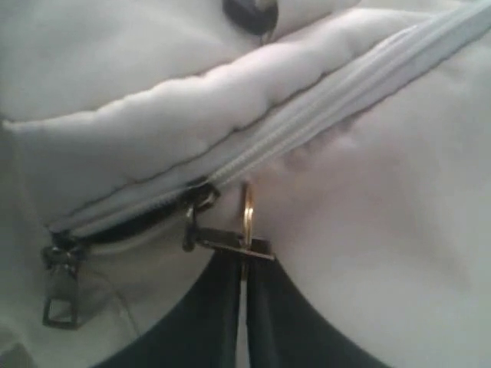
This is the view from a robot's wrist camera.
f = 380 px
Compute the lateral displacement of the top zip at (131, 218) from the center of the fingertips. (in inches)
1.5 left
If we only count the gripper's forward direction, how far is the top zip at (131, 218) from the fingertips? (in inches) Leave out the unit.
0.6
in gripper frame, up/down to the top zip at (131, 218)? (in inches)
0.4 up
